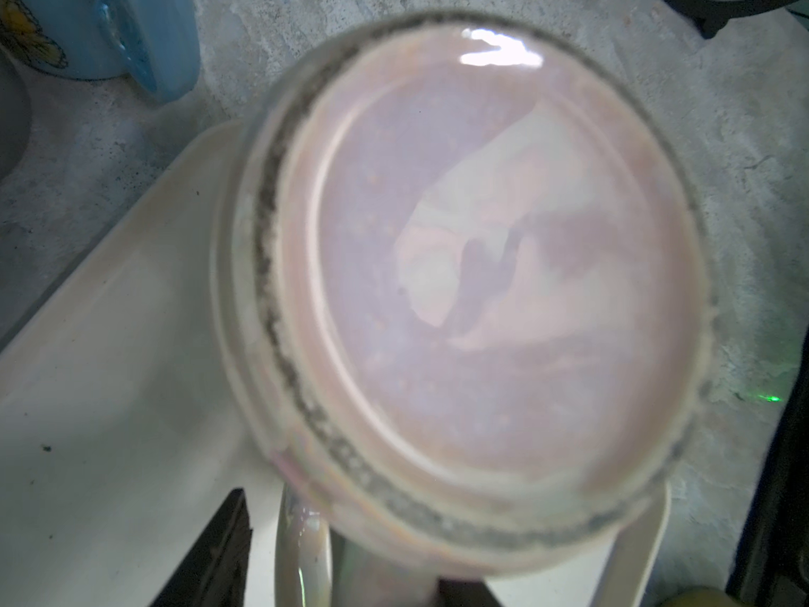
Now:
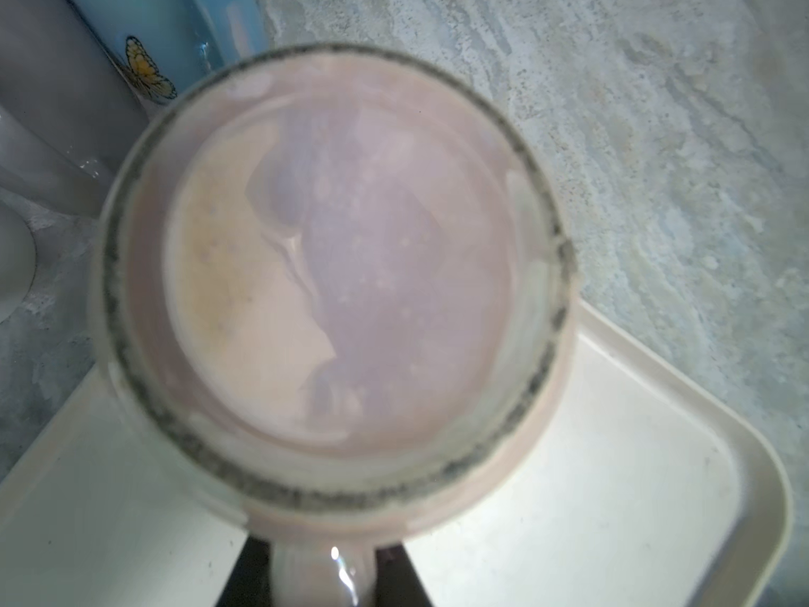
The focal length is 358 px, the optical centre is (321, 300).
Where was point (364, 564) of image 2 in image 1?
moved
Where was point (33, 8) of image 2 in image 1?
out of view
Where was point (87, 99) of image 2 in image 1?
out of view
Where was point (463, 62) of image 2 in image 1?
hidden
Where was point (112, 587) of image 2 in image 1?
out of view
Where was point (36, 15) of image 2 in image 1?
out of view
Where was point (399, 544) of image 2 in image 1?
moved
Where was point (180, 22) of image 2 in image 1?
out of view
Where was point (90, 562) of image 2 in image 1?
out of view
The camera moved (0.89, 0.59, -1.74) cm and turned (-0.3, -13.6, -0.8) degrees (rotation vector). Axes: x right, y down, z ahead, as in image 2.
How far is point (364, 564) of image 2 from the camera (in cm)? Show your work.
Match in image 1: it moved, so can't triangulate
Depth by eye ≈ 6.3 cm
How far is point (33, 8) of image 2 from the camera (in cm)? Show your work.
Match in image 1: out of view, so can't triangulate
Depth by eye ≈ 11.9 cm
